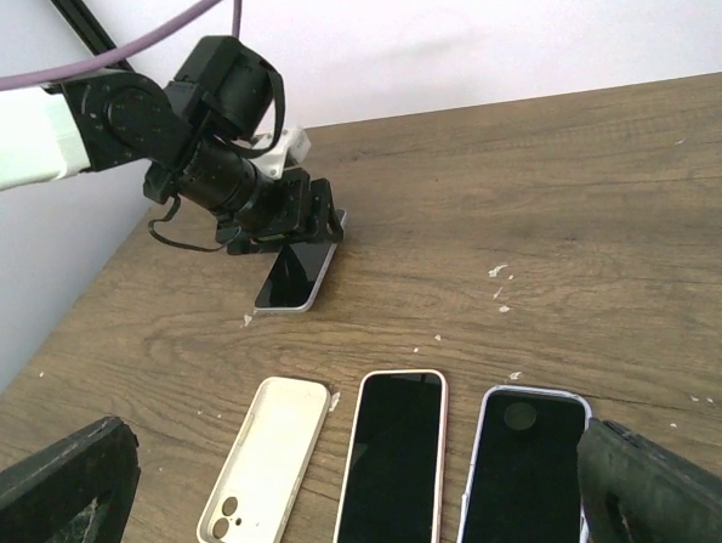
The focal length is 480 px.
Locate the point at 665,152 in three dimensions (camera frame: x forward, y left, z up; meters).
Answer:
(0.474, -0.302, 0.118)

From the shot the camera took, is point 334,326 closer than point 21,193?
Yes

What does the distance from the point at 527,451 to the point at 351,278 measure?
10.11 inches

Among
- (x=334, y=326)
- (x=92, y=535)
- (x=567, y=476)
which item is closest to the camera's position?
(x=92, y=535)

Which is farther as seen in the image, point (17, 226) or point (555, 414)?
point (17, 226)

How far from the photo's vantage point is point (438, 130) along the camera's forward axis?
25.24 inches

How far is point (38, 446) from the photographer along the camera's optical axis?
0.533m

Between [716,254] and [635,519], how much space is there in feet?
1.289

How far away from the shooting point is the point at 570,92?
59.0 cm

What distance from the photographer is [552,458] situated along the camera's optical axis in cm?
32.1

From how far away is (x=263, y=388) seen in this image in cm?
46.0

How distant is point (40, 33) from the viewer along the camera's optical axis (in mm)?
711

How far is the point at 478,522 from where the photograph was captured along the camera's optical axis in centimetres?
31.2

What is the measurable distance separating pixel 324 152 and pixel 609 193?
403 millimetres

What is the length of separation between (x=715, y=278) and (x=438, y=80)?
0.413 metres

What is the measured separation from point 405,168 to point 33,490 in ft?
1.908

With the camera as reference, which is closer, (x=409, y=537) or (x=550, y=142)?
(x=409, y=537)

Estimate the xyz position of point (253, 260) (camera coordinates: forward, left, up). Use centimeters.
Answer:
(60.8, 13.9, 1.4)

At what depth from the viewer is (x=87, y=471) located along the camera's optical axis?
0.077 meters

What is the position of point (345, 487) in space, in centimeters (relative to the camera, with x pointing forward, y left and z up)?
(36.0, 1.2, -16.6)

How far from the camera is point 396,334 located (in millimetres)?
449

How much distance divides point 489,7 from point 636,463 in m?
0.584

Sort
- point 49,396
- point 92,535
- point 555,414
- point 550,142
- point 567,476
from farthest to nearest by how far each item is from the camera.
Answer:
1. point 49,396
2. point 550,142
3. point 555,414
4. point 567,476
5. point 92,535
